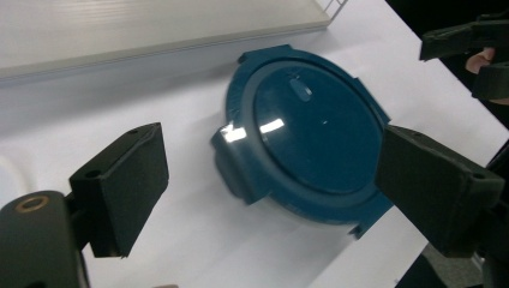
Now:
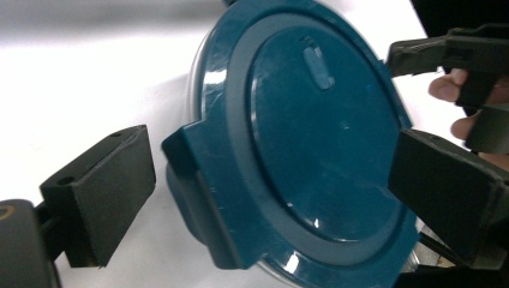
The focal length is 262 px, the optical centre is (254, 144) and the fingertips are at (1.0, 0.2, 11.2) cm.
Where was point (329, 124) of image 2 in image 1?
[311, 121]
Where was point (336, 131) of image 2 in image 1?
[317, 125]
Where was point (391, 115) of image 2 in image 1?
[368, 112]
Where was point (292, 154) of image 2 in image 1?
[287, 142]
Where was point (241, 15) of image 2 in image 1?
[247, 68]
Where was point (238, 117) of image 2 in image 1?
[249, 122]
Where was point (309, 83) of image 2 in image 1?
[294, 99]
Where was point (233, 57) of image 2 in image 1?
[244, 91]
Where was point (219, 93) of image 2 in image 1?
[237, 110]
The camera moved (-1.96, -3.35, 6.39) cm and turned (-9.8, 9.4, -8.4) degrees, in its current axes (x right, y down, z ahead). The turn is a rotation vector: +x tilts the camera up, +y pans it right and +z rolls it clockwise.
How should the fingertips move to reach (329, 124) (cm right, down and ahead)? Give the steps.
In image 1: (311, 121)
Lens distortion: small
Without the rotation = (311, 121) rotated by (9.8, -9.4, 8.4) degrees = (274, 81)
Parallax in x = 274 - 329 = -55 px
Pixels from centre = 274 - 254 = 20 px
Depth = (focal length · move right - pixels from centre · move ahead) / parallax = (262 · (-1.96) - 20 · 6.39) / (-55) = (-513.52 - 127.8) / (-55) = -641.32 / (-55) = 11.7 cm
Right of the camera = (x - centre x) · depth / focal length = (329 - 254) · 11.7 / 262 = 3.3 cm
Down from the camera = (y - centre y) · depth / focal length = (124 - 144) · 11.7 / 262 = -0.9 cm
From the fingertips = (right, down, depth) - fingertips = (3.3, -0.9, 11.7) - (1.0, 0.2, 11.2) = (2.3, -1.1, 0.5) cm
If I closed now, would that point be between the fingertips? maybe
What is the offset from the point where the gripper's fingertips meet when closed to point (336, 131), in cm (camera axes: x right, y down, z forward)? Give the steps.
In image 1: (317, 125)
Lens distortion: small
Without the rotation = (317, 125) rotated by (9.8, -9.4, 8.4) degrees = (279, 87)
Parallax in x = 279 - 336 = -57 px
Pixels from centre = 279 - 254 = 25 px
Depth = (focal length · move right - pixels from centre · move ahead) / parallax = (262 · (-1.96) - 25 · 6.39) / (-57) = (-513.52 - 159.75) / (-57) = -673.27 / (-57) = 11.8 cm
Right of the camera = (x - centre x) · depth / focal length = (336 - 254) · 11.8 / 262 = 3.7 cm
Down from the camera = (y - centre y) · depth / focal length = (131 - 144) · 11.8 / 262 = -0.6 cm
From the fingertips = (right, down, depth) - fingertips = (3.7, -0.6, 11.8) - (1.0, 0.2, 11.2) = (2.7, -0.8, 0.6) cm
If I closed now, would that point be between the fingertips? maybe
